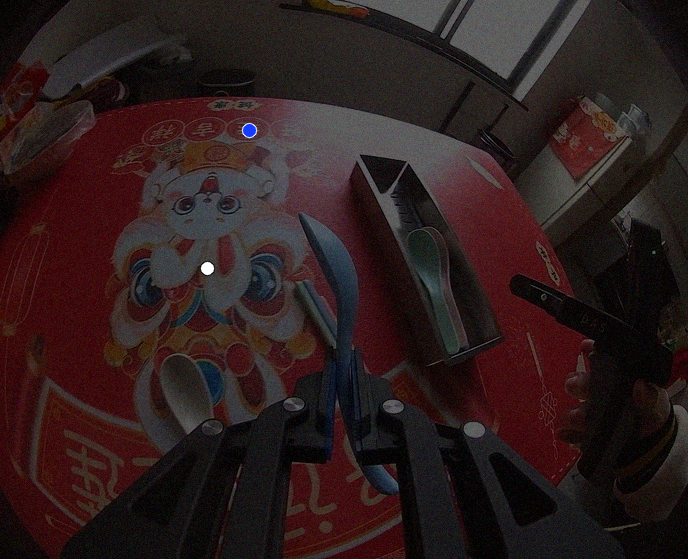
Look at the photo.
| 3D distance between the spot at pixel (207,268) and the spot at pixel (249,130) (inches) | 10 |
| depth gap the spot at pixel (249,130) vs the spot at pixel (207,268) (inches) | 5 |
